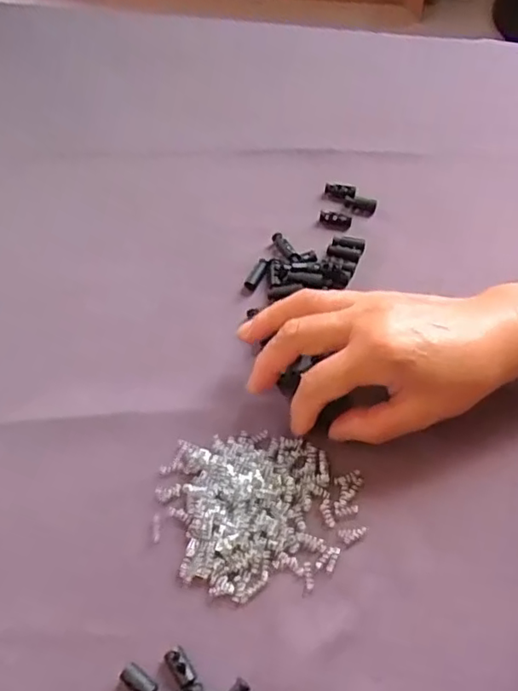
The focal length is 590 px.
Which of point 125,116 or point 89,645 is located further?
point 125,116

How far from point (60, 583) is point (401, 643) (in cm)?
18.5

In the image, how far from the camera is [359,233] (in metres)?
0.439

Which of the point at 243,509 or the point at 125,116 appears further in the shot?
the point at 125,116

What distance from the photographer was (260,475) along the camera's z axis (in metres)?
0.334

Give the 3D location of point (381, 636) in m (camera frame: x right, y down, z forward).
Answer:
(0.064, 0.148, 0.291)

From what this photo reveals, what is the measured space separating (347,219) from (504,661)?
30.9 cm

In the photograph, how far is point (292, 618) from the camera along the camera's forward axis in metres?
0.303

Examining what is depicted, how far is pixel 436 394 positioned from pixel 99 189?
33.1 centimetres

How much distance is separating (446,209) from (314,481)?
0.794 feet

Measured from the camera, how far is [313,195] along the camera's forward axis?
468mm

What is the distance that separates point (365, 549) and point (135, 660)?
12.8 cm

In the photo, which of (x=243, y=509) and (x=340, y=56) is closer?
(x=243, y=509)

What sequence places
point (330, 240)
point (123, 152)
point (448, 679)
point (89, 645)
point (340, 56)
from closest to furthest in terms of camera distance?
point (448, 679) → point (89, 645) → point (330, 240) → point (123, 152) → point (340, 56)

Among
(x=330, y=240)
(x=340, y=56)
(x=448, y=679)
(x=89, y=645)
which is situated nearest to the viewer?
(x=448, y=679)

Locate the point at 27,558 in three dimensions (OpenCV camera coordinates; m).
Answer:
(-0.124, 0.118, 0.344)

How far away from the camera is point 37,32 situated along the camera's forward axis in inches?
22.59

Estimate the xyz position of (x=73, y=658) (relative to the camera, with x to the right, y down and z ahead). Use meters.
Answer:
(-0.090, 0.159, 0.312)

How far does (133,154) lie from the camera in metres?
0.524

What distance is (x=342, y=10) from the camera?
5.748ft

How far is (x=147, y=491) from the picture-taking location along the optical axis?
13.82 inches

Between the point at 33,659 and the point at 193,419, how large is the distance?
147 millimetres

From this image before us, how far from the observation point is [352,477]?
0.336 meters
